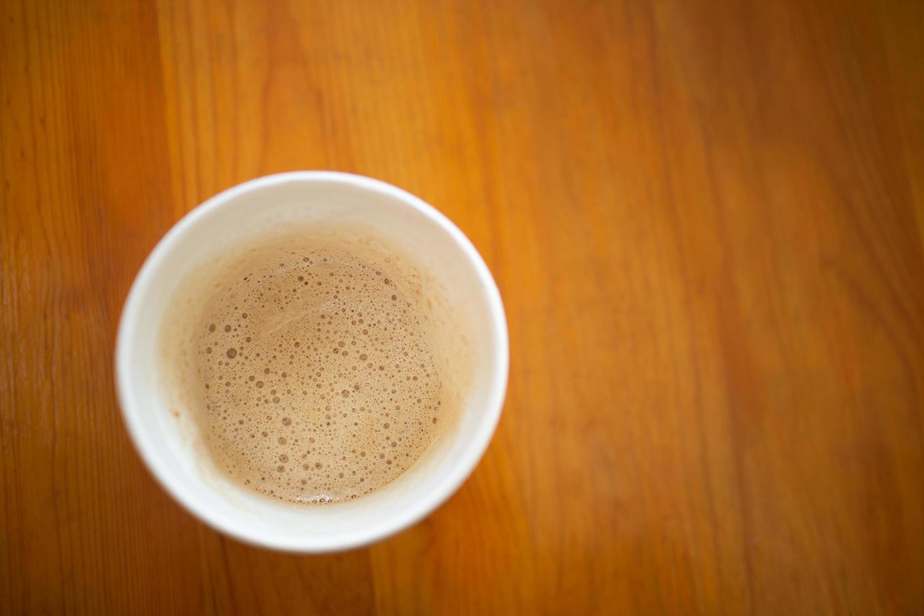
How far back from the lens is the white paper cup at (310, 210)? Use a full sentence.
The distance from the camera to the white paper cup at (310, 210) is 19.5 cm.
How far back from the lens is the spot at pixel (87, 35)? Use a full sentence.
The distance from the camera to the spot at pixel (87, 35) is 22.9 cm.
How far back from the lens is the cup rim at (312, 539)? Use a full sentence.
The distance from the camera to the cup rim at (312, 539) is 16.9 cm.
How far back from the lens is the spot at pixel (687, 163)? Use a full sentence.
The distance from the camera to the spot at pixel (687, 163) is 24.3 cm.
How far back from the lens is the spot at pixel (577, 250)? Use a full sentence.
The distance from the camera to the spot at pixel (577, 250) is 23.7 cm.
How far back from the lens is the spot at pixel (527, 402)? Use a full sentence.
The distance from the camera to the spot at pixel (527, 402) is 23.3 cm.
